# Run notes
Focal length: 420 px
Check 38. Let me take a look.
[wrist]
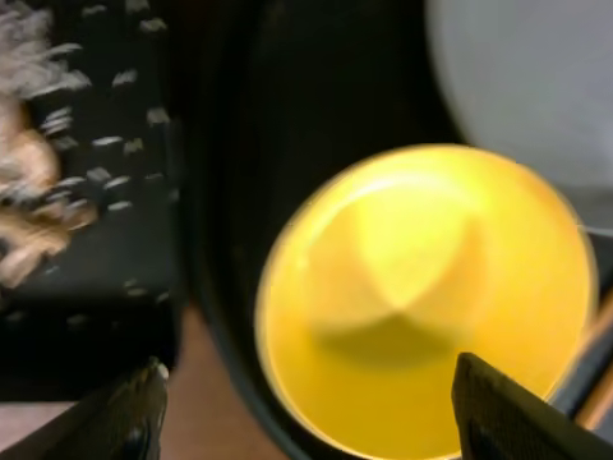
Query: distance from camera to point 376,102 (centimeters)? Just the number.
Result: 17.2
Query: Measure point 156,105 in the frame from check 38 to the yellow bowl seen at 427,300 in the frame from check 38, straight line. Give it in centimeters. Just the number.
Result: 14.5
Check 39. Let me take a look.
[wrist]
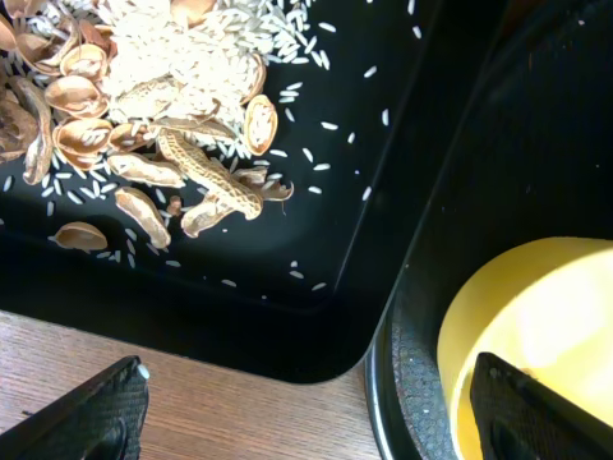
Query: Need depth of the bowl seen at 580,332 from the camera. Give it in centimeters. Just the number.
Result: 19.0
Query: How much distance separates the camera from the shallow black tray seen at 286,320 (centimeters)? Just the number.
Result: 18.6
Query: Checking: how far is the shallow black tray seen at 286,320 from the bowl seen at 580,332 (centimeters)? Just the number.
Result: 13.7
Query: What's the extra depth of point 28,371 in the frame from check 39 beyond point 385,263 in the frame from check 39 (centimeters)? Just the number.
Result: 3.9
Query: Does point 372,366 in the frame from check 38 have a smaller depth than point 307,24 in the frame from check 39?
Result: no
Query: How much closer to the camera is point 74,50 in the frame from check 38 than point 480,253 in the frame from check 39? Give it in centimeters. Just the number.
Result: 2.6
